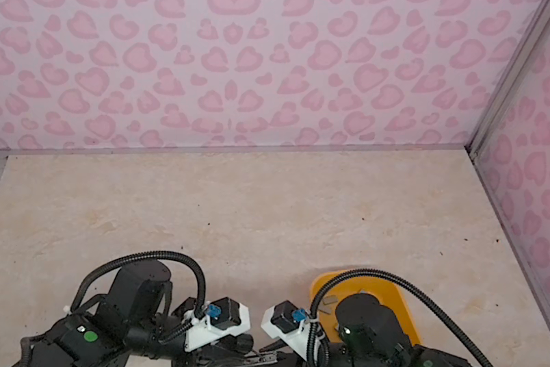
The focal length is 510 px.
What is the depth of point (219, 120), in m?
1.210
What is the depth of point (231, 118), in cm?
120.1
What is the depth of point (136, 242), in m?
1.075
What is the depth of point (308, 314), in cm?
66.7
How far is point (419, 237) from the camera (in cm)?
107.6
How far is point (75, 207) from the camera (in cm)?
113.4
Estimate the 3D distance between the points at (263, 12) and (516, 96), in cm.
59.6
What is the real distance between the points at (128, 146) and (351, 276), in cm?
75.1
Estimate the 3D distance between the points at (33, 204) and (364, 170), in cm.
76.6
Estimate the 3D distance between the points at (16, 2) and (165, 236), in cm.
54.5
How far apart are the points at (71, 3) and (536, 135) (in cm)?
98.1
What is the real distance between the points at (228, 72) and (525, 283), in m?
0.745
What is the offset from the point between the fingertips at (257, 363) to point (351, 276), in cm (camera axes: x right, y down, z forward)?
10.9, -15.0, -11.5
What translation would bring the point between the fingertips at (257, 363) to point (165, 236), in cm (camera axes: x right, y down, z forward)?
-16.2, -16.6, 31.0
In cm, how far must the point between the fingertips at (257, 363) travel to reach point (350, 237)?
41.7
